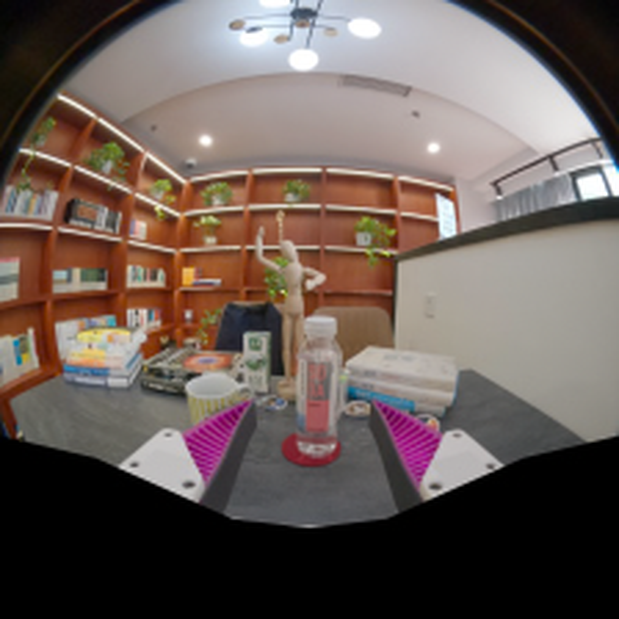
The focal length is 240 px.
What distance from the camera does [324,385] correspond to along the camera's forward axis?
0.262 m

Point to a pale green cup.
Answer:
(216, 396)

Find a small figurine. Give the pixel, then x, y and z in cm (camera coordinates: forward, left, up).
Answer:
(294, 277), at (47.7, 3.3, 6.1)

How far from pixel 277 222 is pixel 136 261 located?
152.7 centimetres

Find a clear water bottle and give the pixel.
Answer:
(319, 388)

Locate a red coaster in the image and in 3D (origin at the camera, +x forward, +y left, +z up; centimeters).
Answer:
(313, 460), at (28.3, -0.3, -20.8)

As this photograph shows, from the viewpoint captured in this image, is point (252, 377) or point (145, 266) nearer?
point (252, 377)

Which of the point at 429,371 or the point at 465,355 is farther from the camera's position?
the point at 465,355

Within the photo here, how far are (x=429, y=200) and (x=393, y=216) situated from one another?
1.946 ft

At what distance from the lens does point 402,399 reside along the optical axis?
1.374 ft

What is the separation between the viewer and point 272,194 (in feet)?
7.878

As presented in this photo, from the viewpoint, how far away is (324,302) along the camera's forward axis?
2.450 meters

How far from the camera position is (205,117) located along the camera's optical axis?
139.3cm

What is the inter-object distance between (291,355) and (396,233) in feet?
7.153

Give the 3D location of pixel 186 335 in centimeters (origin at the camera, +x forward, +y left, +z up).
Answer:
(259.2, 148.0, -32.7)

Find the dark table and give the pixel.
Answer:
(70, 407)

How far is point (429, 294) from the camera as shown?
0.939 metres

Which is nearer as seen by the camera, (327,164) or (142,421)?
(142,421)

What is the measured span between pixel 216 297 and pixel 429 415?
2.564 metres

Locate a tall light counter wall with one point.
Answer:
(540, 319)

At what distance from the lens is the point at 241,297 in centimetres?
239.1

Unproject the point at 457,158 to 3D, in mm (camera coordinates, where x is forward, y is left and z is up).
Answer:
(1769, -1515, 1546)

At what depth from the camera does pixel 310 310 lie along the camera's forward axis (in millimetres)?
2450
